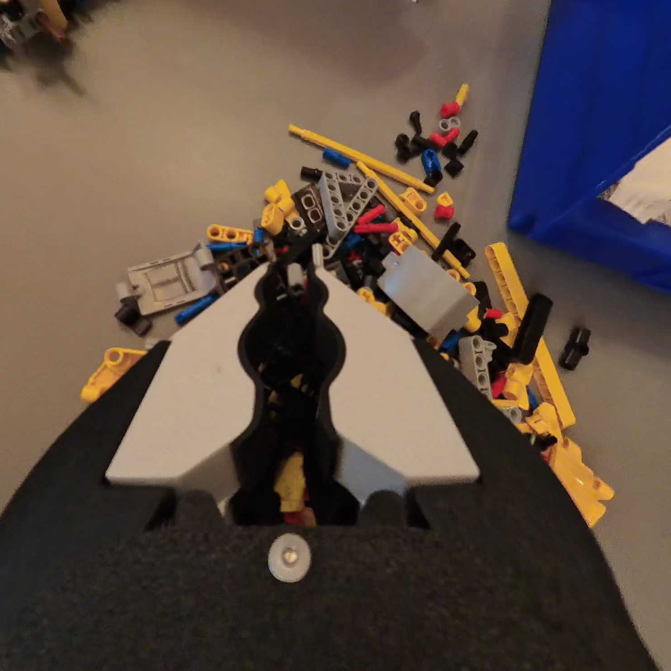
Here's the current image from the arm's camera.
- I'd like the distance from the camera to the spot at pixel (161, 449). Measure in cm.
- The z-distance from the camera to the spot at pixel (161, 449) is 6.7 cm.
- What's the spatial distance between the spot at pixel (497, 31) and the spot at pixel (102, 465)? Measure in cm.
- The vector from the spot at pixel (497, 31) to the spot at pixel (102, 465) has a length of 31.3 cm.
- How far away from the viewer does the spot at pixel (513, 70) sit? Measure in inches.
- In this image, the depth of the spot at pixel (513, 70) is roughly 9.1 in.
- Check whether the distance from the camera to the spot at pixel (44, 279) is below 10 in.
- Yep.
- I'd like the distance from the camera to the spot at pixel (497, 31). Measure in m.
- From where the picture was taken, the spot at pixel (497, 31) is about 0.231 m away.
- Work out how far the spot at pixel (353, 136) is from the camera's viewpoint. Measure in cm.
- The range from the camera to the spot at pixel (353, 136) is 19.9 cm.
